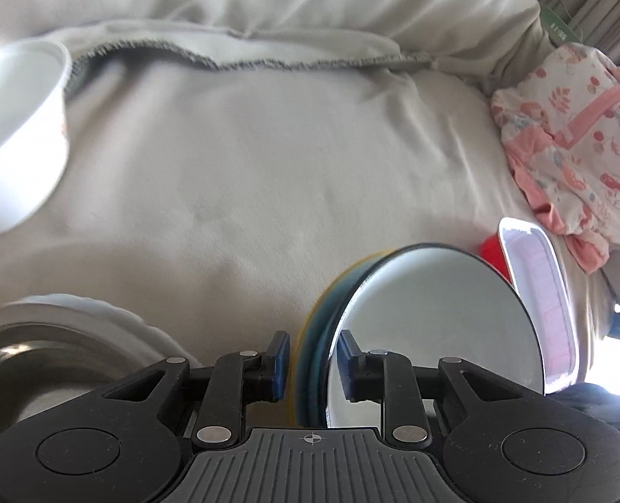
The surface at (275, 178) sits two hundred fifty-one millimetres from the camera.
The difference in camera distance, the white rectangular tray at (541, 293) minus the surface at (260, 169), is sixty-three millimetres.
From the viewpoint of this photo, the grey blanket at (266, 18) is three hundred forty-nine millimetres away.
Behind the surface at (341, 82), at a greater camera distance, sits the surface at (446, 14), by sixty-nine millimetres.
